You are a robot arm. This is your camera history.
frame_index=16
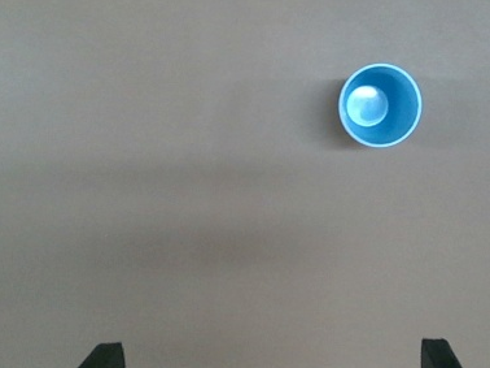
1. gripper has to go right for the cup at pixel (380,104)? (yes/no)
Yes
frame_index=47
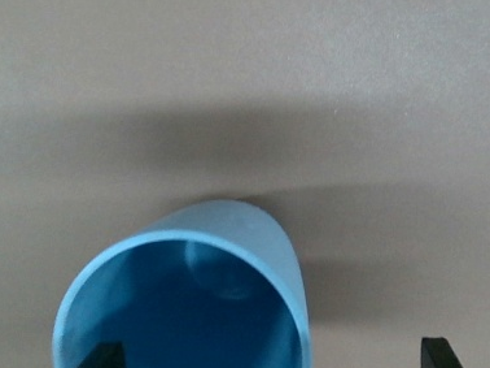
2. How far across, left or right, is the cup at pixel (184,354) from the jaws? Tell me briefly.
0.040 metres to the left, roughly.
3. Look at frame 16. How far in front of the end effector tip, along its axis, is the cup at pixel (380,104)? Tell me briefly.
0.422 metres or so.
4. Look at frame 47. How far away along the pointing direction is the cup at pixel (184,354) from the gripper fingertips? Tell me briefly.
0.046 metres forward.
